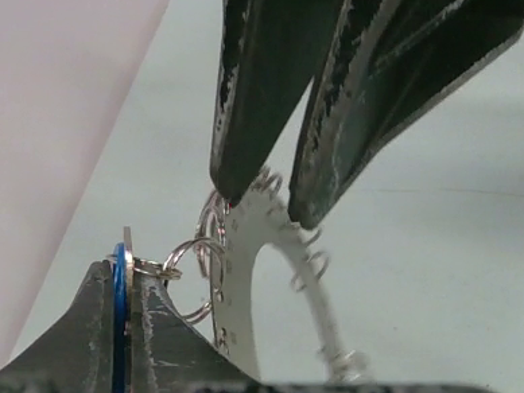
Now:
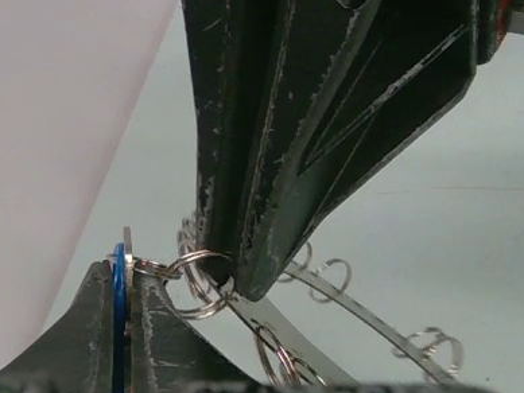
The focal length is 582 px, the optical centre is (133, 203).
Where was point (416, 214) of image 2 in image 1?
[422, 215]
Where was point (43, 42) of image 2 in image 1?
[40, 14]
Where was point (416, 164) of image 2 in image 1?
[424, 163]
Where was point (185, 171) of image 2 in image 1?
[182, 155]
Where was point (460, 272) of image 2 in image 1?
[464, 277]
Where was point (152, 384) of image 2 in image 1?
on the gripper
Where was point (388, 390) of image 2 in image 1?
on the gripper
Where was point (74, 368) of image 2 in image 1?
on the gripper
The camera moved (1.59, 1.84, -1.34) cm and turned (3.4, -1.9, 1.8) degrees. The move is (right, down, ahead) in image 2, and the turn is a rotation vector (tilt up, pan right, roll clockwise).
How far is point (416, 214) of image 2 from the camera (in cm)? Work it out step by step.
In image 1: (422, 215)
Lens distortion: small
With the camera's turn undone = (422, 215) rotated by (-3.4, 1.9, -1.8) degrees = (448, 241)
Parallax in x = 448 - 416 = 32 px
Pixels from centre = 448 - 133 = 315 px
Depth = (focal length * move right - pixels from centre * move ahead) / parallax = (582 * 1.59 - 315 * (-1.34)) / 32 = (925.38 - (-422.1)) / 32 = 1347.48 / 32 = 42.1 cm
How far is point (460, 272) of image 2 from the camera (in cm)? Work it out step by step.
In image 1: (464, 277)
Lens distortion: small
With the camera's turn undone = (464, 277) rotated by (-3.4, 1.9, -1.8) degrees = (496, 303)
Parallax in x = 496 - 460 = 36 px
Pixels from centre = 496 - 133 = 363 px
Depth = (focal length * move right - pixels from centre * move ahead) / parallax = (582 * 1.59 - 363 * (-1.34)) / 36 = (925.38 - (-486.42)) / 36 = 1411.8 / 36 = 39.2 cm
